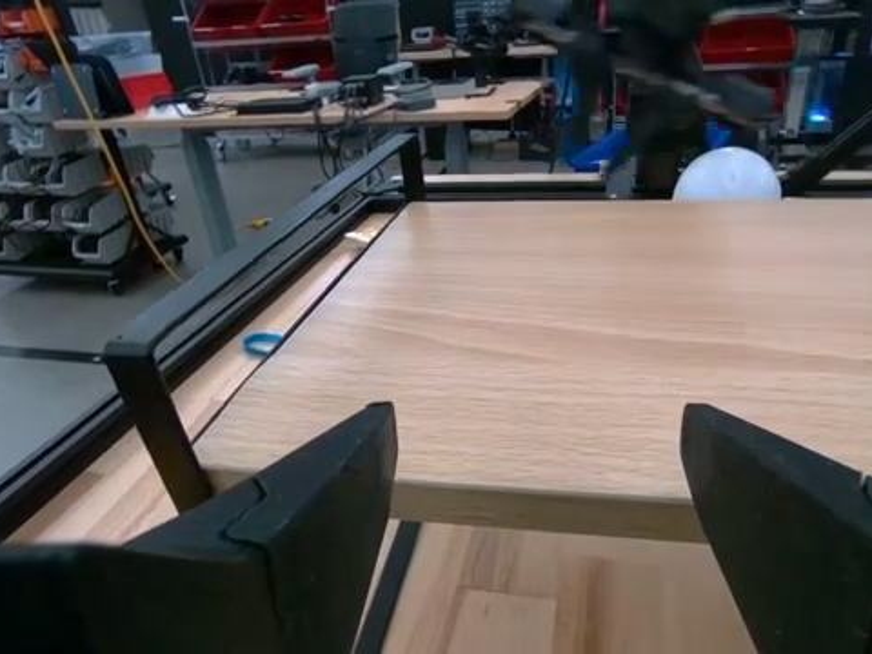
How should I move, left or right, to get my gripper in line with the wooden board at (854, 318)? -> The answer is right.
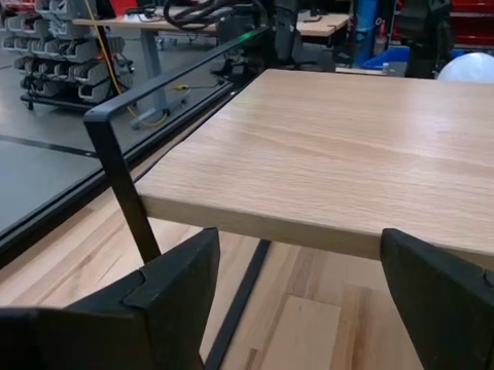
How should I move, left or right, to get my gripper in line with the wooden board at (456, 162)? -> The answer is right.
